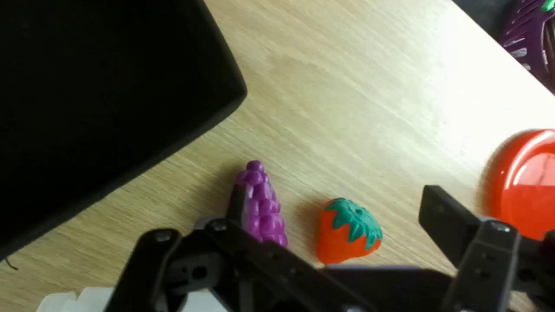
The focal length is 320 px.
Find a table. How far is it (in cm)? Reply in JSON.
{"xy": [342, 112], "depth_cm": 24.5}
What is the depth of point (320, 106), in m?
0.239
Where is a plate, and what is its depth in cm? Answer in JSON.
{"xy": [529, 203], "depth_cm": 30.6}
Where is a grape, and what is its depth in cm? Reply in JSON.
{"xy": [265, 208], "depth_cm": 19.7}
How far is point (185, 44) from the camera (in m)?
0.205
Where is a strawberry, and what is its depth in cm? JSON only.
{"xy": [344, 238], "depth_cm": 20.7}
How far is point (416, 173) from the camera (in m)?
0.268
